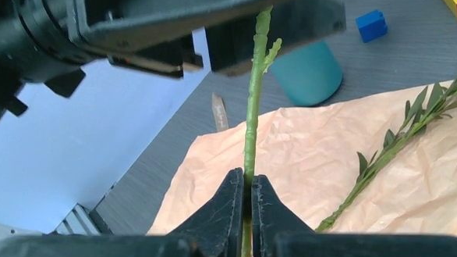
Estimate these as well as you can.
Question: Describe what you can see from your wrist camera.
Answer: A green stem runs up the middle of the view, between the dark fingers of my gripper and a large dark mechanical part above. Behind it, a leafy green sprig lies on a peach-coloured sheet spread over a grey surface. A rounded teal object and a small blue block are further back, and there is a pale area on the left.

Question: To pick up the small blue block at pixel (372, 25), how wide is it across (m)?
Answer: 0.044 m

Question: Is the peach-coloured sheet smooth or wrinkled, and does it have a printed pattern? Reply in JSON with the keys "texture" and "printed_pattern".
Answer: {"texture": "wrinkled", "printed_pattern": false}

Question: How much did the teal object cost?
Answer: Can't tell from the photo.

